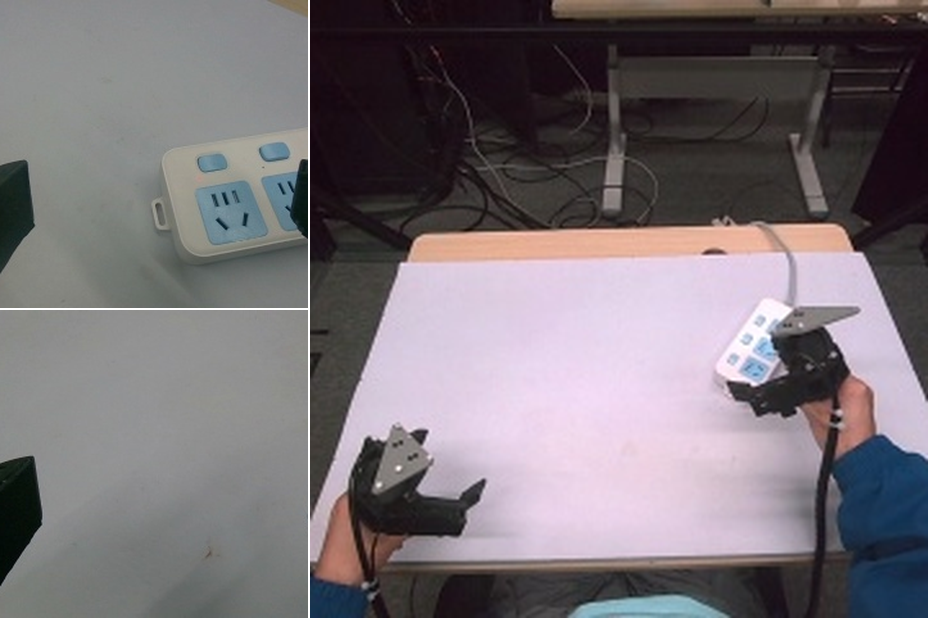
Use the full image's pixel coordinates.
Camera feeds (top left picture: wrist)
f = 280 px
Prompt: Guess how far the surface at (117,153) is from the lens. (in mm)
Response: The distance between the lens and the surface at (117,153) is 215 mm.

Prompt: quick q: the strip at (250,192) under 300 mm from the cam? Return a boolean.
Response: True

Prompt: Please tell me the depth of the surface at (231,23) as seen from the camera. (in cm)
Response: The camera is separated from the surface at (231,23) by 30.9 cm.

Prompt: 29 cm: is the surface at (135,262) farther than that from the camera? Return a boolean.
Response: False

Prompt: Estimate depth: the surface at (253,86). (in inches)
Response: The surface at (253,86) lies at roughly 10.2 in from the camera.

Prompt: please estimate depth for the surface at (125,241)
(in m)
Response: Along the camera's viewing axis, the surface at (125,241) is 0.180 m out.

